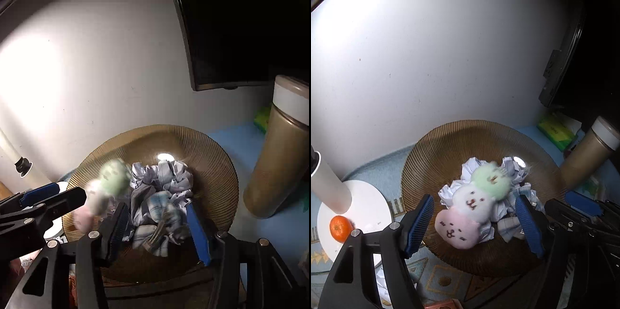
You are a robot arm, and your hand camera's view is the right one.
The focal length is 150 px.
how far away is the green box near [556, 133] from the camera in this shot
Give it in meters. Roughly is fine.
0.41
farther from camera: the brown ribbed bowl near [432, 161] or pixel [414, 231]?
brown ribbed bowl near [432, 161]
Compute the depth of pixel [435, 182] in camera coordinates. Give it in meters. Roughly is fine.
0.24
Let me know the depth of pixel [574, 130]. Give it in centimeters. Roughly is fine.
40
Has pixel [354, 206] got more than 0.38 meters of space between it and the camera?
no
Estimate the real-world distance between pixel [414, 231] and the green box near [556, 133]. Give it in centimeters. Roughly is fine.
49
